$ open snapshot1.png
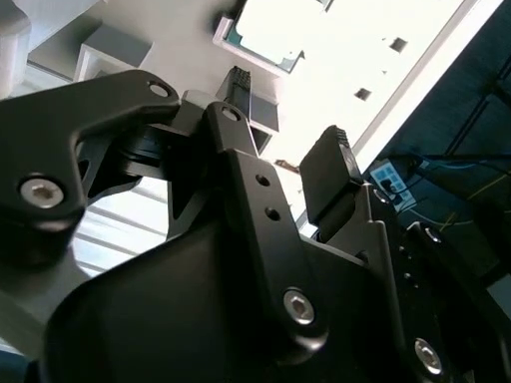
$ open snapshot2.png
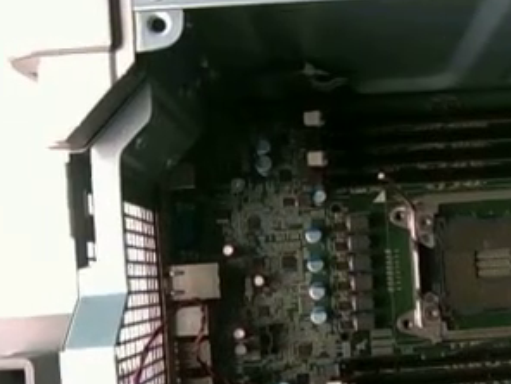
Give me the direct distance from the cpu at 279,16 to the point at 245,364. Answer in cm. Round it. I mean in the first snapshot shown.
22
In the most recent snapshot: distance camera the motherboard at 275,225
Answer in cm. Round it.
36
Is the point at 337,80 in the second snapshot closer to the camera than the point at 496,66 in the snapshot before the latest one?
yes
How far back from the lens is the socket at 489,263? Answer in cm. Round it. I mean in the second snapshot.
34
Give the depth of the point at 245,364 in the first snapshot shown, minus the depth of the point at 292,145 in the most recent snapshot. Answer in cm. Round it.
-30
